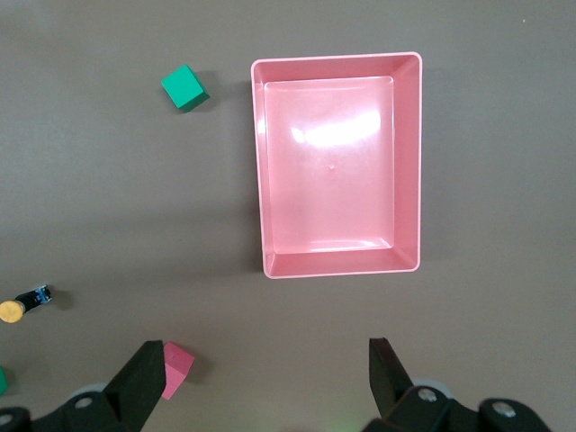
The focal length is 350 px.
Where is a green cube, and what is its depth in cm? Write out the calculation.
Location: (183, 85)
Edges: (171, 98), (198, 80)
Apparent size = sqrt((198 - 171)**2 + (98 - 80)**2) = 32 px
Actual size ~ 5.2 cm
Depth = focal length * actual size / apparent size = 350 * 5.2 / 32 = 56.9 cm
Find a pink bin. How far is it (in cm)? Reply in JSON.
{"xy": [338, 119], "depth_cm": 59.3}
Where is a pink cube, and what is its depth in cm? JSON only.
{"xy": [178, 362], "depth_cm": 63.0}
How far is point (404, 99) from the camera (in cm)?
54.9
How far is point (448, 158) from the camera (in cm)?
60.4
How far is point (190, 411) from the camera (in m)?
0.693
